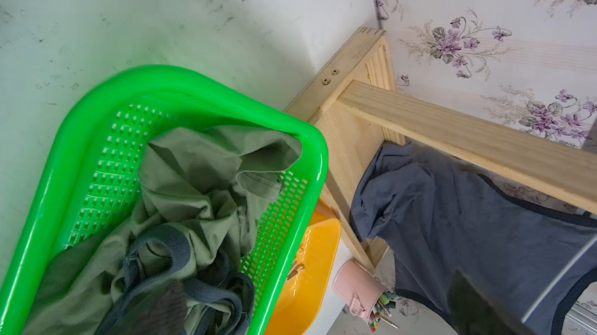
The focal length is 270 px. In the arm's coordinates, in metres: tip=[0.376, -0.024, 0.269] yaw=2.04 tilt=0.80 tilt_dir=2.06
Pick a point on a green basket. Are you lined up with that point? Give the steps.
Green basket: at (143, 117)
Where the gripper would land if it went straight down: (122, 106)
Gap right in the picture ~ 0.013 m
Gap up in the picture ~ -0.013 m
Picture right, in the arm's axes = (cos(yaw), sin(yaw)) = (cos(2.04), sin(2.04)) = (-0.452, 0.892)
Picture up, in the arm's axes = (-sin(yaw), cos(yaw)) = (-0.892, -0.452)
Move = gap right * picture right + gap up * picture up = 0.013 * (-0.452, 0.892) + (-0.013) * (-0.892, -0.452) = (0.006, 0.017) m
Goal = tip + move = (0.376, -0.024) + (0.006, 0.017) = (0.382, -0.007) m
Length of the move = sqrt(0.006**2 + 0.017**2) = 0.018 m
Lined up (within 0.02 m)? 0.018 < 0.02, so yes
